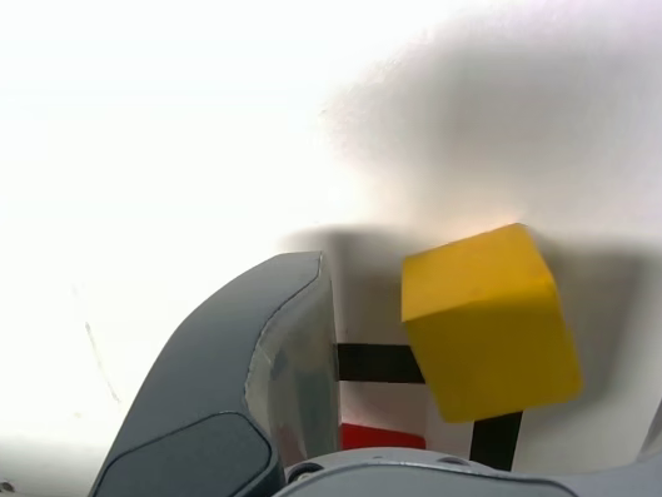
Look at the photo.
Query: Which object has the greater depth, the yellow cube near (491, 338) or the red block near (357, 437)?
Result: The red block is further away.
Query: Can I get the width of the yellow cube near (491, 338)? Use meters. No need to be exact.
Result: It's about 0.04 meters across.
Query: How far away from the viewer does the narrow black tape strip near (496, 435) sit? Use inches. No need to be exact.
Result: I'd say 8 inches.
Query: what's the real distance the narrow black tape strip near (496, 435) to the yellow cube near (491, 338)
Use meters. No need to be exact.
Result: About 0.09 meters, straight-line.
